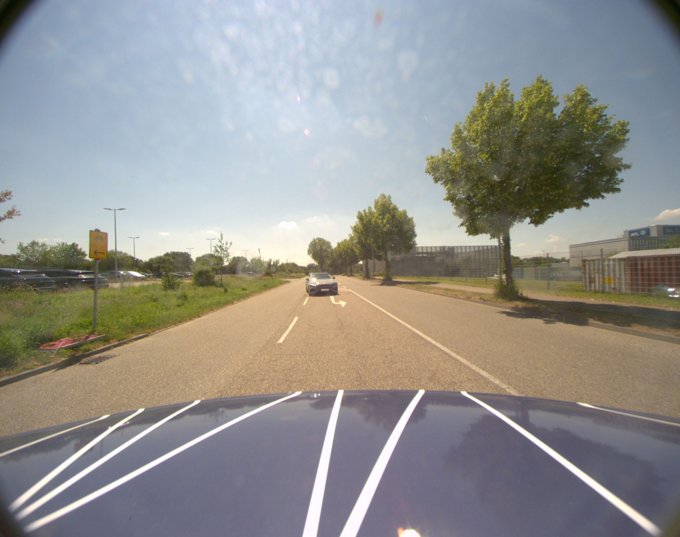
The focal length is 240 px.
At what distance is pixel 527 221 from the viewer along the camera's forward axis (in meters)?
9.42

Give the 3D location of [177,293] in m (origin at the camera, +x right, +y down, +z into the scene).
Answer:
(-9.46, 1.30, 13.78)

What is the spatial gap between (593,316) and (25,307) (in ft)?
53.6

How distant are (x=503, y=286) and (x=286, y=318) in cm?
815

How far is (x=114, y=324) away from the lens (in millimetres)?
6690

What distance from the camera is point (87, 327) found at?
19.8ft

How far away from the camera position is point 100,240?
559 cm

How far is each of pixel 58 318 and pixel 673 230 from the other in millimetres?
121082

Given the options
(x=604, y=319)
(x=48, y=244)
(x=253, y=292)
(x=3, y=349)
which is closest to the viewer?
(x=3, y=349)

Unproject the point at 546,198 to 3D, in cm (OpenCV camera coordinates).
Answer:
(625, -221, 727)

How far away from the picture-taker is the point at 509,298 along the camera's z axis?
854 cm

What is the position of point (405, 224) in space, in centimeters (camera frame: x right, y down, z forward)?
(616, -452, 2305)

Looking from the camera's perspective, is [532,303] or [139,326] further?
[532,303]

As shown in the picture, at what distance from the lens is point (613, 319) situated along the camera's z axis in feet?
20.2

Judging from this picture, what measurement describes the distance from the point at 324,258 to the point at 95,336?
6242cm

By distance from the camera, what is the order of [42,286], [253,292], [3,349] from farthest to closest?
[253,292], [42,286], [3,349]

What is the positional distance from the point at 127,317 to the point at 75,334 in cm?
255

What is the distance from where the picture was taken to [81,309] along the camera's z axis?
324 inches

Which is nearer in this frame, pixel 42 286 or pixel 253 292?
pixel 42 286

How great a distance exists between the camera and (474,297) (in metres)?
10.8

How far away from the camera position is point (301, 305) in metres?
12.0

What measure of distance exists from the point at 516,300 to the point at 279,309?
949 cm

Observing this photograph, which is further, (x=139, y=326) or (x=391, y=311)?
(x=391, y=311)
